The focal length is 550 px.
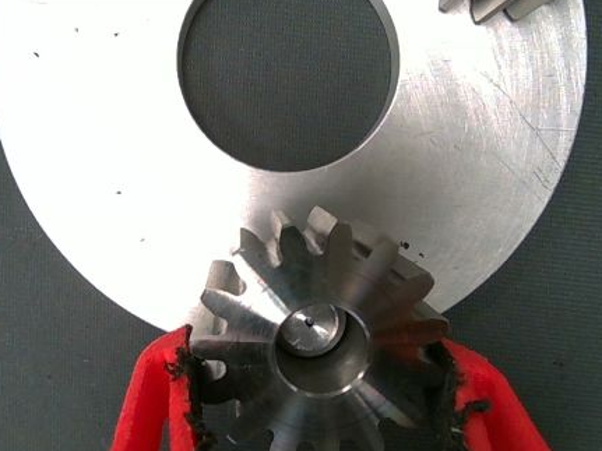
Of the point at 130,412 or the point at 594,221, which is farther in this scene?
the point at 594,221

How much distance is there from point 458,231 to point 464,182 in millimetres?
11

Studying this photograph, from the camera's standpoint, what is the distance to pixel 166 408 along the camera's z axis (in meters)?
0.08

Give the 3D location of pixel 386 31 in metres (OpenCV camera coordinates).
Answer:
(0.020, -0.045, 0.128)

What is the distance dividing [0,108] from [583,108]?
137 millimetres

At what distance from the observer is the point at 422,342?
90 millimetres

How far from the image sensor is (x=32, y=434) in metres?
0.13

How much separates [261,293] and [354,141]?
0.06 meters

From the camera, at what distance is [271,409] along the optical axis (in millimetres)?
86

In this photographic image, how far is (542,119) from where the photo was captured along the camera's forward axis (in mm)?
129

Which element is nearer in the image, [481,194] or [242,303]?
[242,303]

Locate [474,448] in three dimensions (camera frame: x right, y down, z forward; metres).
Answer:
(0.023, 0.030, 0.075)

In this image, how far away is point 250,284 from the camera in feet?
0.28

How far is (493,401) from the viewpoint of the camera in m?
0.08

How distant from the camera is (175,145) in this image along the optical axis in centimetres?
12.1

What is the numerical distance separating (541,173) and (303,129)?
0.06 metres

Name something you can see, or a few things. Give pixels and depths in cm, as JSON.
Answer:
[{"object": "silver carrier disc", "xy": [112, 145], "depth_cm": 12.0}, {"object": "planetary gear", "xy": [292, 281], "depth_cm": 8.5}]

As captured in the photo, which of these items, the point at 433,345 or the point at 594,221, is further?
the point at 594,221
